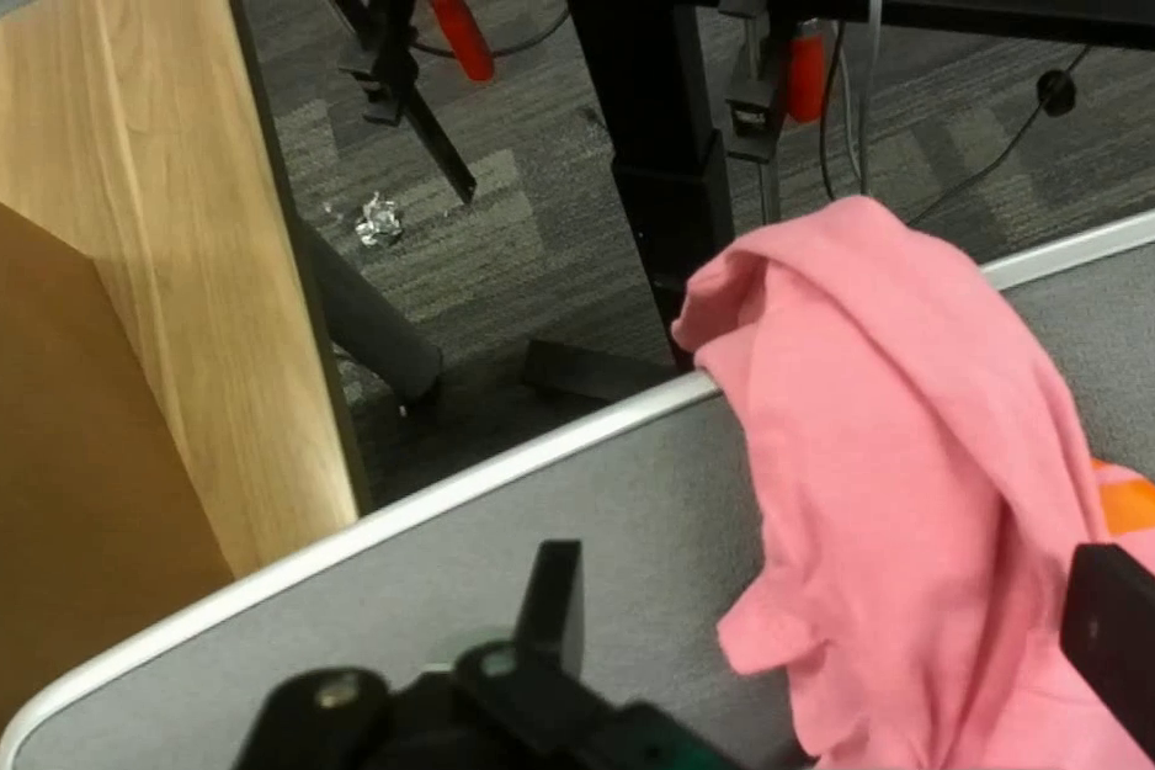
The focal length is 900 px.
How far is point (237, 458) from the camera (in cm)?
62.4
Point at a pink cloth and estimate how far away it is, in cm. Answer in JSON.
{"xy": [881, 367], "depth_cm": 18.6}
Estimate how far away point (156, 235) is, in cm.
68.8
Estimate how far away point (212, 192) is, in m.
0.69
